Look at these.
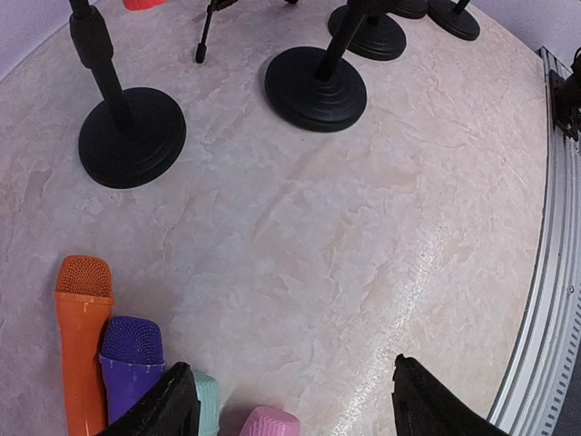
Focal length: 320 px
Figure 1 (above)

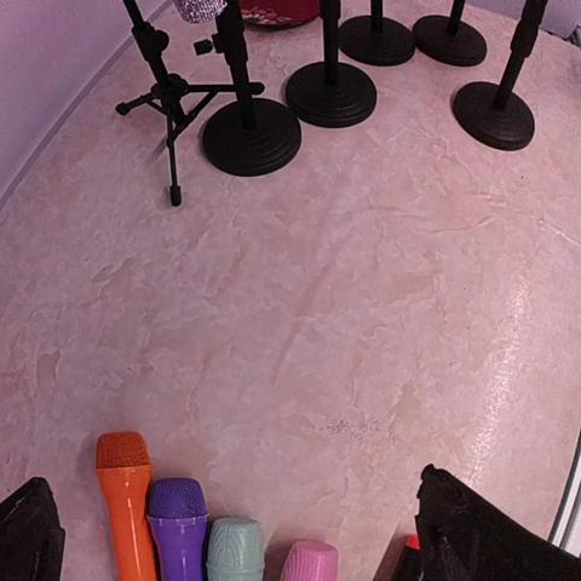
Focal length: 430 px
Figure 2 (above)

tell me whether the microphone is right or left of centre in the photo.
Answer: left
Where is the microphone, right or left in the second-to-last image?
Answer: left
